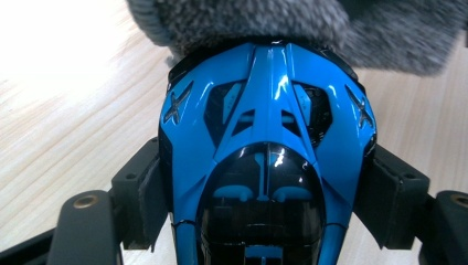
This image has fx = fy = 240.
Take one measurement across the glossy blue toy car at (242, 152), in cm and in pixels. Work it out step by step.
Physical size ≈ 6.3 cm
Endpoints: (160, 152), (371, 152)
Size in the image = 371 - 160 = 211 px
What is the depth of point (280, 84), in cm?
6.5
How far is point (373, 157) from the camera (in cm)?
7.3
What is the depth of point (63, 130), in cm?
18.6
